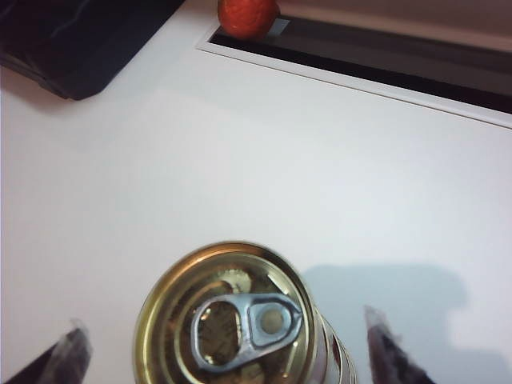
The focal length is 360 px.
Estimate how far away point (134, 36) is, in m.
0.48
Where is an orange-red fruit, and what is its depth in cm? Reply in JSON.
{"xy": [246, 19], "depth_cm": 42.4}
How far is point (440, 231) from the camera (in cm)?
27.3
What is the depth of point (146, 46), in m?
0.53
